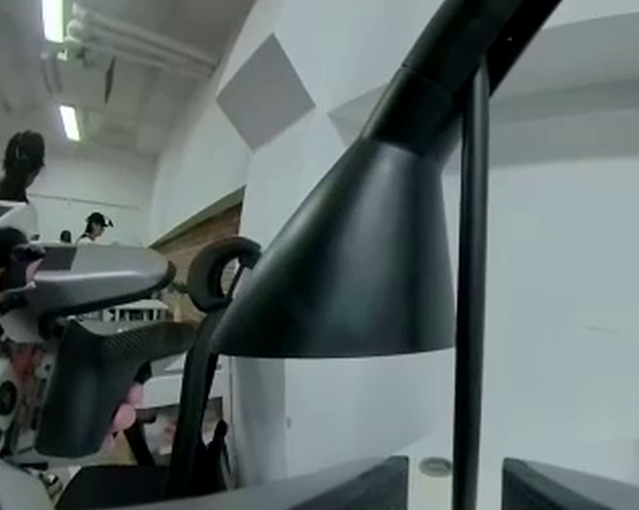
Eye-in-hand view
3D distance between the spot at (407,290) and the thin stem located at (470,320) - 30 mm
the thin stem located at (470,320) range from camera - 98 mm
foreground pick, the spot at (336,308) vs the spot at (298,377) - the spot at (336,308)
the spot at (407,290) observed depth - 120 mm
